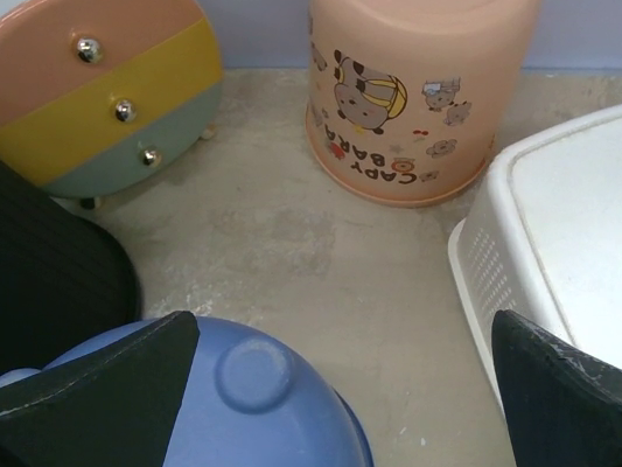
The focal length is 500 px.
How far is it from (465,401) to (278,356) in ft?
1.04

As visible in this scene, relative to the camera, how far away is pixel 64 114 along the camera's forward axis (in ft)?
1.52

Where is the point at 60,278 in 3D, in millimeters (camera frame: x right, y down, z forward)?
(-200, 36, 428)

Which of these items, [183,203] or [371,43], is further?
[183,203]

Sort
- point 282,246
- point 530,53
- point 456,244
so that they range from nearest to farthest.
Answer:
1. point 456,244
2. point 282,246
3. point 530,53

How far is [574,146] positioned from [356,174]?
237 mm

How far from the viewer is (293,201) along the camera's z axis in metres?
0.60

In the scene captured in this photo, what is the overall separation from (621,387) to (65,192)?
0.55 meters

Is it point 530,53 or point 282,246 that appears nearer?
point 282,246

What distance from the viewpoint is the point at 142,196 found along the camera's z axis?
611 mm

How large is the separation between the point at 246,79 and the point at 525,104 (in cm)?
37.5

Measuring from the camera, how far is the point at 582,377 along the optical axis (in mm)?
87

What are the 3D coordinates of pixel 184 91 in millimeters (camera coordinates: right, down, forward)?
(-127, -145, 533)

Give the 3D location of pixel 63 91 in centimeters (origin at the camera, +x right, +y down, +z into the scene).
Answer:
(-20.6, -11.9, 44.7)

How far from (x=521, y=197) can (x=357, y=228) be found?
0.773ft

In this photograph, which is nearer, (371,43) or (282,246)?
(371,43)

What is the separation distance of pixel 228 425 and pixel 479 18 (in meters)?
0.34

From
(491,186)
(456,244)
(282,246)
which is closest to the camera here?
(491,186)

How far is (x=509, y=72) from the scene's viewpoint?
0.44m

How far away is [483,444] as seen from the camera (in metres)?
0.47

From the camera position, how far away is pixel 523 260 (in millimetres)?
363

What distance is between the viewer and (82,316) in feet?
1.50

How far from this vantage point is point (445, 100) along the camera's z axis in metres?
0.43
